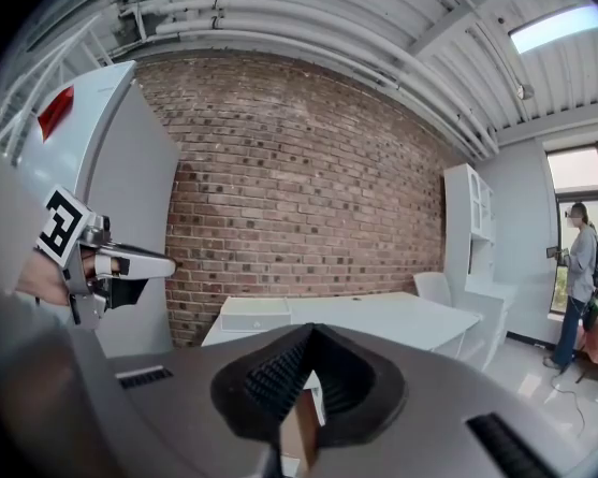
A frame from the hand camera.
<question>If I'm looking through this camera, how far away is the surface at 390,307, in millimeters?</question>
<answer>781 mm</answer>
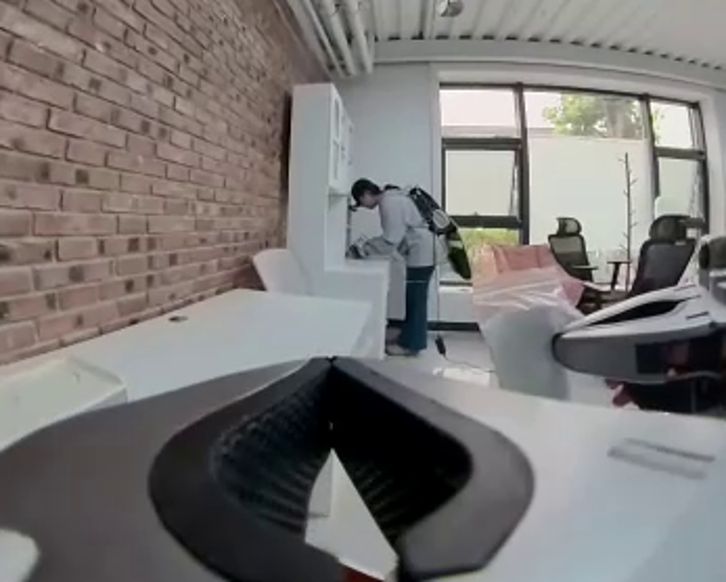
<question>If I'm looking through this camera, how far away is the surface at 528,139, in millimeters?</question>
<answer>3026 mm</answer>
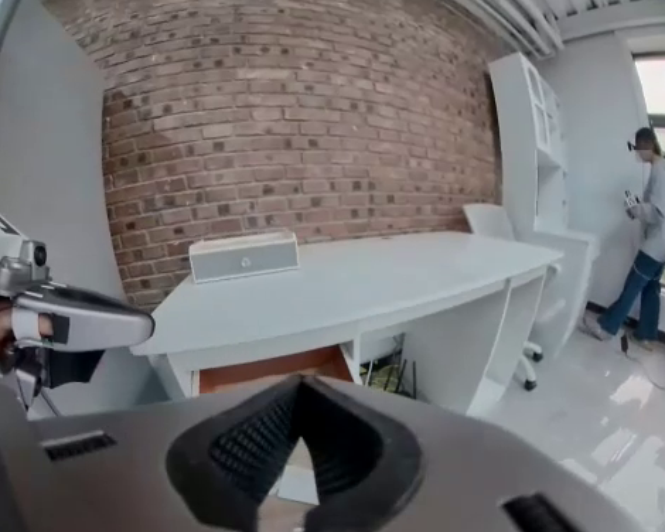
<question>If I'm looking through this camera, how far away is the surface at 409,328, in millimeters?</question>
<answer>984 mm</answer>
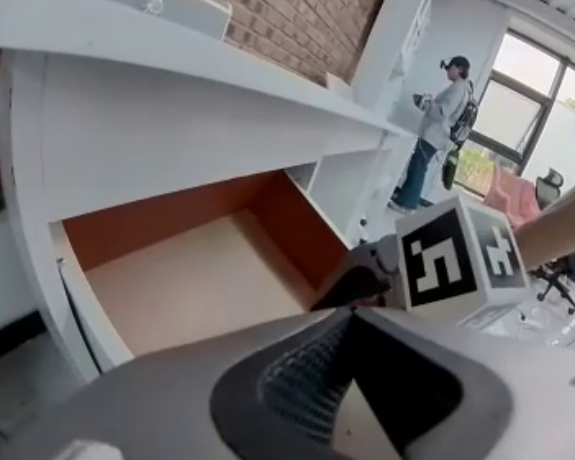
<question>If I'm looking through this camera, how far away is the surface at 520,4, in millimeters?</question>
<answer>1244 mm</answer>
